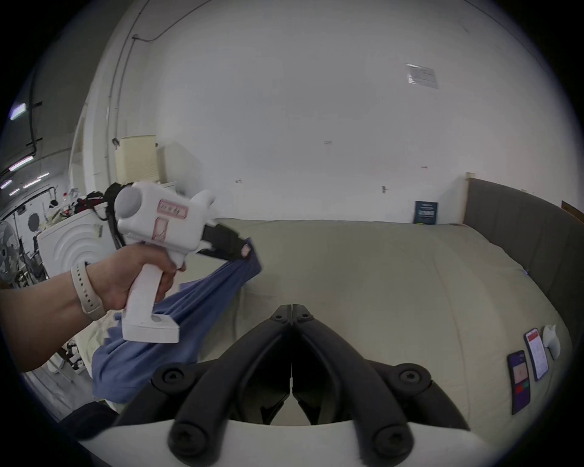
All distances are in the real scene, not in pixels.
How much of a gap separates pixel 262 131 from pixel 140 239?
43.12 inches

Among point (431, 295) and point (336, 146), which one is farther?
point (336, 146)

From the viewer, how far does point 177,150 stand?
1.23 metres

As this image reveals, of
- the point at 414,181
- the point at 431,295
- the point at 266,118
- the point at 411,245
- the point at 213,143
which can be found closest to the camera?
the point at 431,295

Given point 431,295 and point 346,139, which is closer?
point 431,295

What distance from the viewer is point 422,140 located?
2.464 feet

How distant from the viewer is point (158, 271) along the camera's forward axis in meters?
0.17

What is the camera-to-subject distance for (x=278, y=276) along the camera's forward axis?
0.51 metres

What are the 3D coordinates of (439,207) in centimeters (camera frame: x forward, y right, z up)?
(85.4, 96.1, 17.2)

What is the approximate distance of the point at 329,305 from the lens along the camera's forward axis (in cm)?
38.3

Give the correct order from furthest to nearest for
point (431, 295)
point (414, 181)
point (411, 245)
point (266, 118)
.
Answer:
point (266, 118), point (414, 181), point (411, 245), point (431, 295)

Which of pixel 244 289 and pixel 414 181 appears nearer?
pixel 244 289

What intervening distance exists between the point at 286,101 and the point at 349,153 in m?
0.52

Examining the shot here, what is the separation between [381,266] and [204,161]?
1.39 metres

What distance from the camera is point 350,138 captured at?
34.81 inches

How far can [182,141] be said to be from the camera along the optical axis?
118.8 cm

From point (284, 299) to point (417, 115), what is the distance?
3.981ft

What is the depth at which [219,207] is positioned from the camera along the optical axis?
1310 mm

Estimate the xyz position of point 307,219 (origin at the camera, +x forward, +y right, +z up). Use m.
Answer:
(1.079, 0.095, 0.091)

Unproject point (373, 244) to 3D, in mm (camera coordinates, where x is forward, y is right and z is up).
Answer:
(662, 336, -45)

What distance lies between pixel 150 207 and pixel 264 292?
36.1 cm

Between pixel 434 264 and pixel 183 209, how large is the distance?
68.8cm

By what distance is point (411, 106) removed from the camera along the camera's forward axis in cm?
68.7
